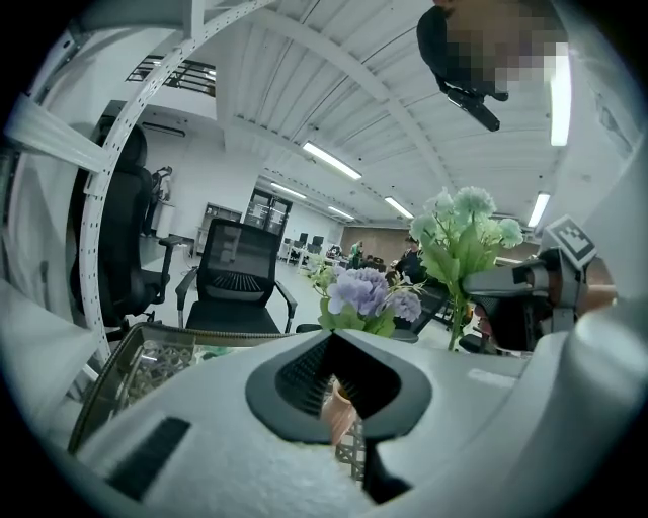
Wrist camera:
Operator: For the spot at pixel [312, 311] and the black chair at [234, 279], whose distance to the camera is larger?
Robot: the spot at pixel [312, 311]
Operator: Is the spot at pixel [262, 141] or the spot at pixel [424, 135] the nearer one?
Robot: The spot at pixel [424, 135] is nearer.
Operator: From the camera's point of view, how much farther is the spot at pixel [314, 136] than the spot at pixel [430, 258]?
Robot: I'd say 2.18 meters.
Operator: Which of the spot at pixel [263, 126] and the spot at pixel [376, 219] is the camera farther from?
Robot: The spot at pixel [376, 219] sits farther back.
